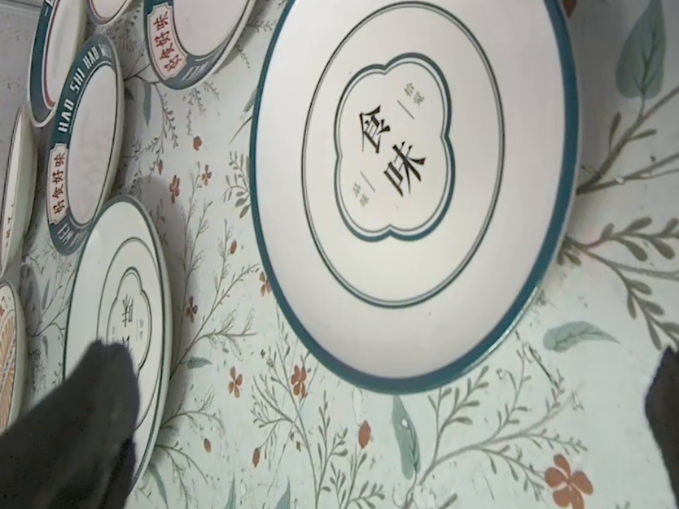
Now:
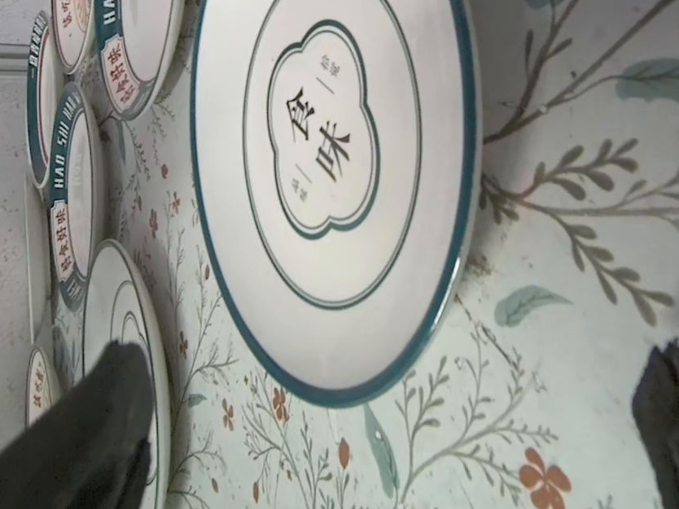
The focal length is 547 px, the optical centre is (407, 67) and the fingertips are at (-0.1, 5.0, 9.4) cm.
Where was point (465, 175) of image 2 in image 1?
[554, 220]
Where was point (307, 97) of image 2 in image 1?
[384, 115]
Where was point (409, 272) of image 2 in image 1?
[471, 290]
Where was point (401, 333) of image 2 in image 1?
[457, 341]
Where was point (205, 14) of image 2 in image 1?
[288, 15]
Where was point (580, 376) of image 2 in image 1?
[618, 403]
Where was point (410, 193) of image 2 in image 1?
[482, 222]
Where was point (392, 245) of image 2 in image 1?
[455, 262]
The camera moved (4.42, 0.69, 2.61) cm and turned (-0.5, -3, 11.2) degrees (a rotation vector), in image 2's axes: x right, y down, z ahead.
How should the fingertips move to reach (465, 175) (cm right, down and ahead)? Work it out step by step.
Same point in image 1: (554, 220)
Lens distortion: small
Without the rotation = (554, 220) rotated by (0.5, 3, -11.2) degrees = (612, 183)
Disparity in x = 612 − 465 = 147 px
Pixels from centre = 612 − 407 = 205 px
Depth = (focal length × move right − pixels from centre × move ahead) / disparity = (547 × 4.42 − 205 × 2.61) / 147 = (2417.74 − 535.05) / 147 = 1882.69 / 147 = 12.8 cm
Right of the camera = (x − centre x) × depth / focal length = (465 − 407) × 12.8 / 547 = 1.4 cm
Down from the camera = (y − centre y) × depth / focal length = (175 − 67) × 12.8 / 547 = 2.5 cm
Offset = (right, down, depth) − fingertips = (1.4, 2.5, 12.8) − (-0.1, 5.0, 9.4) = (1.5, -2.5, 3.4) cm
Is that point where the fingertips would close? no
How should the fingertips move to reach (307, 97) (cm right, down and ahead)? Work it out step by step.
Same point in image 1: (384, 115)
Lens distortion: small
Without the rotation = (384, 115) rotated by (0.5, 3, -11.2) degrees = (422, 111)
Disparity in x = 422 − 307 = 115 px
Pixels from centre = 422 − 407 = 15 px
Depth = (focal length × move right − pixels from centre × move ahead) / disparity = (547 × 4.42 − 15 × 2.61) / 115 = (2417.74 − 39.15) / 115 = 2378.59 / 115 = 20.7 cm
Right of the camera = (x − centre x) × depth / focal length = (307 − 407) × 20.7 / 547 = -3.8 cm
Down from the camera = (y − centre y) × depth / focal length = (97 − 67) × 20.7 / 547 = 1.1 cm
Offset = (right, down, depth) − fingertips = (-3.8, 1.1, 20.7) − (-0.1, 5.0, 9.4) = (-3.7, -3.9, 11.3) cm
Is that point where the fingertips would close? no
